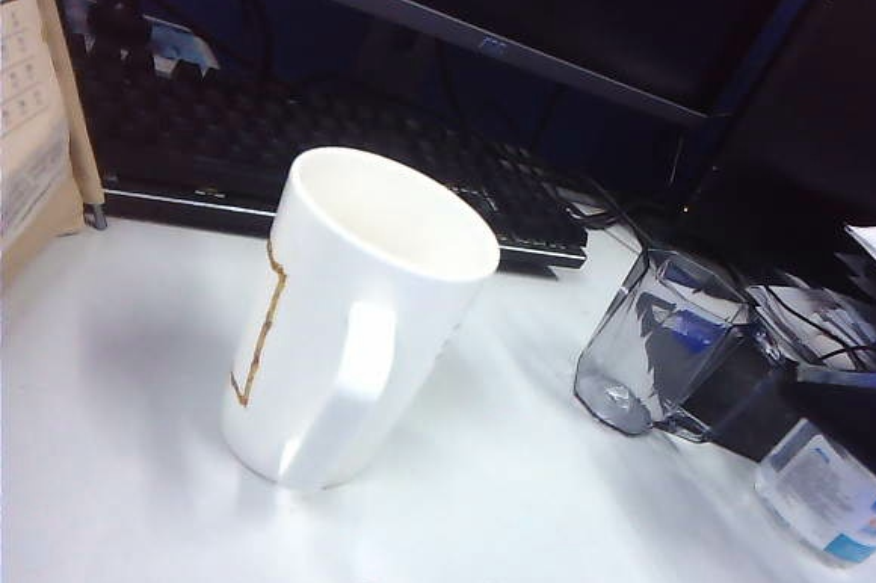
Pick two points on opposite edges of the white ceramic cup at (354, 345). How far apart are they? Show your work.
Physical size ~ 13.5 cm
Opposite edges: (312, 490), (408, 166)
Size in pixels = sqrt((408 - 312)**2 + (490 - 166)**2) = 338 px
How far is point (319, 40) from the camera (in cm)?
56.7
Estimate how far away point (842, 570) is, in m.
0.434
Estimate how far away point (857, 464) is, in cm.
37.7
